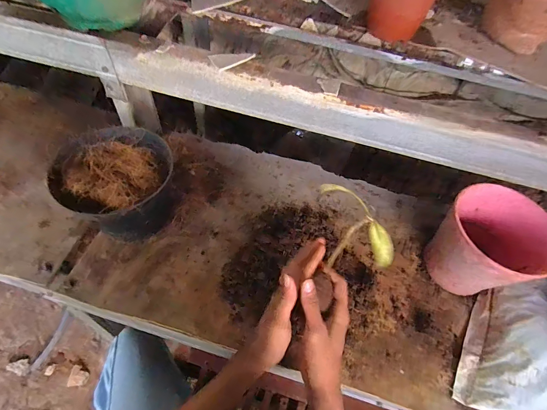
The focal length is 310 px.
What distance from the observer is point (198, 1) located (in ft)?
1.85

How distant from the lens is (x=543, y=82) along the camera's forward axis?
0.50 meters

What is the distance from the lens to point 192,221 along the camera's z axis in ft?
1.89

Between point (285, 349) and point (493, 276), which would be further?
point (493, 276)

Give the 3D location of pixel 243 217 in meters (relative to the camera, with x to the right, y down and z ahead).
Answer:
(-0.056, 0.023, 0.592)

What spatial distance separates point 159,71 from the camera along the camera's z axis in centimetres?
49.2

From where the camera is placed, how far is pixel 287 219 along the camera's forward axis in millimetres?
583

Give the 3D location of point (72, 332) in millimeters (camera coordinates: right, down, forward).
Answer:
(-624, 394, 977)

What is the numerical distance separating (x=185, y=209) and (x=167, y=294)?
0.506ft

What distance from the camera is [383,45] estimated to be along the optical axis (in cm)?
55.3

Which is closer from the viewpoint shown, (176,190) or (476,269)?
(476,269)

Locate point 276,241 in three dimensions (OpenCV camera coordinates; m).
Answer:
(0.006, 0.063, 0.547)

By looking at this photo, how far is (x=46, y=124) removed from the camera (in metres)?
0.69

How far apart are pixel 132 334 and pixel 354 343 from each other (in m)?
0.43

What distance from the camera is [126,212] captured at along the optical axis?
1.427 feet

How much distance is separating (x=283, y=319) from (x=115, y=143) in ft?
1.28

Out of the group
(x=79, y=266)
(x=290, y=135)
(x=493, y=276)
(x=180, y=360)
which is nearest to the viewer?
(x=493, y=276)

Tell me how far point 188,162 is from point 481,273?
536 millimetres

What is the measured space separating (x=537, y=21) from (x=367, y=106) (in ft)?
1.03

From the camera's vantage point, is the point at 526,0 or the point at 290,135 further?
the point at 290,135

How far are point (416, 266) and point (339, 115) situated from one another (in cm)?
31.5

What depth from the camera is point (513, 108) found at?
805 mm

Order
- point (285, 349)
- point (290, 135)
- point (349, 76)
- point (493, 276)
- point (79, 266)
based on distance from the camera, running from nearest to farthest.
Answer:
point (285, 349) < point (493, 276) < point (79, 266) < point (349, 76) < point (290, 135)
